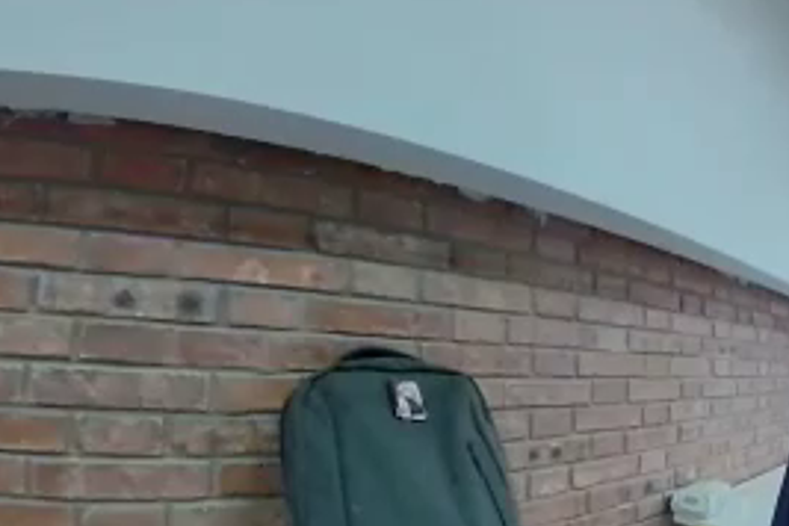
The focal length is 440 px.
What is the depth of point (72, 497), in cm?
46.4
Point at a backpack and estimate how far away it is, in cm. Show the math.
Pixel: (388, 438)
Edges: (281, 457), (497, 446)
Apparent span = sqrt((497 - 281)**2 + (457 - 446)**2) = 216 px
True span ~ 26.8 cm
Depth = focal length * true span / apparent span = 440 * 26.8 / 216 = 54.6 cm
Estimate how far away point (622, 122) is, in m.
0.75
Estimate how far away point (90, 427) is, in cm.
48.3
